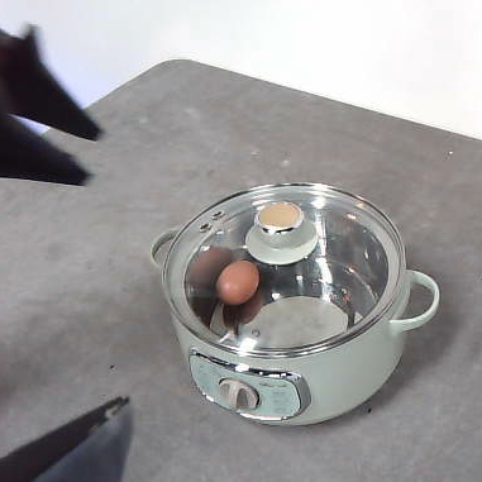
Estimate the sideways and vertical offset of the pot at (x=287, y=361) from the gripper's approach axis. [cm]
Left: 2.8 cm / down: 15.2 cm.
